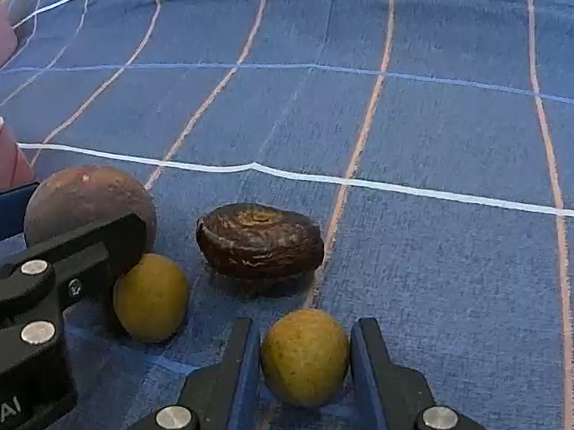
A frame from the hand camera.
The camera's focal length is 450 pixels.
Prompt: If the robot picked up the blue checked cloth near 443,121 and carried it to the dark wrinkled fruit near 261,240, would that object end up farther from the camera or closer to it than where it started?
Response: closer

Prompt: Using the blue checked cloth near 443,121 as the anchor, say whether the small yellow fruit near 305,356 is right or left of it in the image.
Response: left

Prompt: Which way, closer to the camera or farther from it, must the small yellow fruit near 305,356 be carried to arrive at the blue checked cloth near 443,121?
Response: farther

